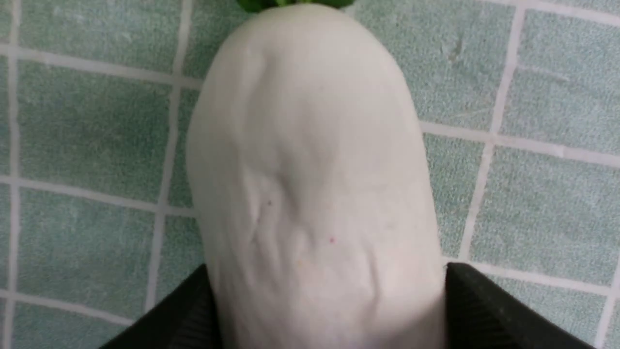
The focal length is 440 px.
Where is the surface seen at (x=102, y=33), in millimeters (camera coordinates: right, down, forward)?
(-64, -44, 130)

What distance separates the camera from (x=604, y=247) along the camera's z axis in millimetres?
136

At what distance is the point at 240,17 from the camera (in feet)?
0.426

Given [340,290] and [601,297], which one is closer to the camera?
[340,290]

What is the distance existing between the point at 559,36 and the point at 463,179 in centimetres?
4.9

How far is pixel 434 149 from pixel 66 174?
114mm

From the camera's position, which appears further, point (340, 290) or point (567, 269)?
point (567, 269)

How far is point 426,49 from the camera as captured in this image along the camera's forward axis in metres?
0.130

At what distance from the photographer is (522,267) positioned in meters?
0.138

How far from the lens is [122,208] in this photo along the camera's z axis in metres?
0.139

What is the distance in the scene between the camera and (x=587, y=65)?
0.129 m

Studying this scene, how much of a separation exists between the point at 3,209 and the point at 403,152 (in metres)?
0.128

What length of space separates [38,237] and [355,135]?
0.373 feet

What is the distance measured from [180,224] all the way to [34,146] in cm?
5.1

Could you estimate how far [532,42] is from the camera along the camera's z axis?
0.129 metres

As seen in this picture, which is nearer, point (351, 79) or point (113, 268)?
point (351, 79)

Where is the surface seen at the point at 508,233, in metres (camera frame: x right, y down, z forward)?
(0.059, 0.016, 0.137)

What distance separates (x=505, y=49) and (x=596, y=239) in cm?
6.5

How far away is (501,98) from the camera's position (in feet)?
0.431

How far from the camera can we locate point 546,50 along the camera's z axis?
0.129 metres

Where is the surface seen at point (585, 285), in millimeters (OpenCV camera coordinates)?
(83, 32, 138)
